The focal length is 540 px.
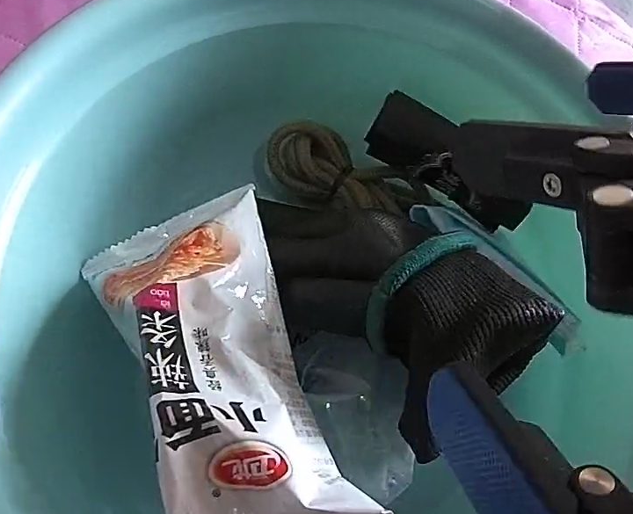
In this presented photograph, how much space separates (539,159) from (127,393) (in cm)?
16.3

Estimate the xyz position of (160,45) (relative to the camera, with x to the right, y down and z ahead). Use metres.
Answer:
(-0.054, -0.076, 0.177)

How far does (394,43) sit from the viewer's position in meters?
0.21

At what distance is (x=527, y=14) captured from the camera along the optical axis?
1.135 ft

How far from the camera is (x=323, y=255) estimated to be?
0.18 meters

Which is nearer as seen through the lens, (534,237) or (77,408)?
(77,408)

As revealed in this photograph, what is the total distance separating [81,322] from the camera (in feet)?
0.61

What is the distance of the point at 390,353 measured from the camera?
16.3 centimetres

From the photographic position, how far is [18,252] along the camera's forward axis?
0.15m

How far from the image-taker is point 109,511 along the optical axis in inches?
5.79

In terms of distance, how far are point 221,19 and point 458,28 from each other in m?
0.10

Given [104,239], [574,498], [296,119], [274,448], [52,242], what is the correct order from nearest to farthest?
[574,498] < [274,448] < [52,242] < [104,239] < [296,119]

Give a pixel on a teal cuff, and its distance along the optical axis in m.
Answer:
(398, 270), 0.157 m

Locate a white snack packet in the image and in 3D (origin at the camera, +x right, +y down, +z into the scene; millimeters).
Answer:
(226, 399), at (-23, 38, 137)

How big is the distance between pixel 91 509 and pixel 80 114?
0.13m

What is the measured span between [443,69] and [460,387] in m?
0.15

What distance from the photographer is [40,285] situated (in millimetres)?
161

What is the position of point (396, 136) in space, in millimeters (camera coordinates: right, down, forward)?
(34, -49, 219)
